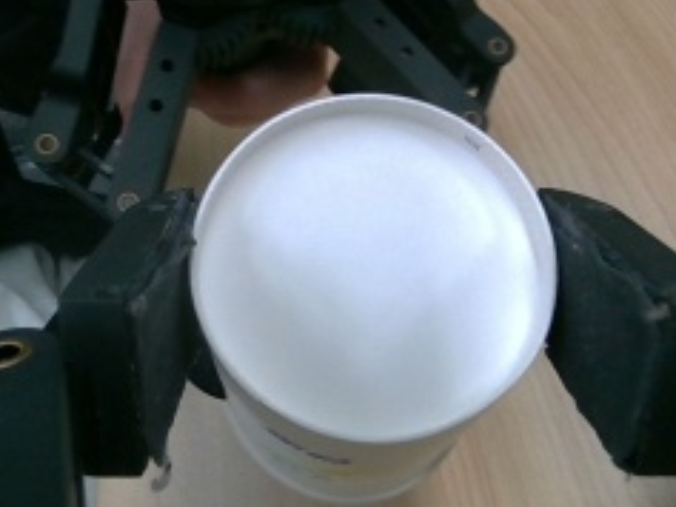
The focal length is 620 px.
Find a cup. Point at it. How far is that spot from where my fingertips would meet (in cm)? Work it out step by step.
Where the fingertips would meet: at (364, 237), depth ≈ 11.2 cm
Cup: at (372, 260), depth ≈ 8.8 cm
Forward = object depth − fingertip depth = 8.8 − 11.2 = -2.4 cm
Right of the fingertips ≈ -0.1 cm
Down from the fingertips ≈ 0.2 cm
Total distance = √(forward² + right² + down²) = √((-2.4)² + (-0.1)² + 0.2²) = 2.4 cm
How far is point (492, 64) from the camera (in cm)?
16.3
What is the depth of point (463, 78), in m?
0.169
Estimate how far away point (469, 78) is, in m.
0.169
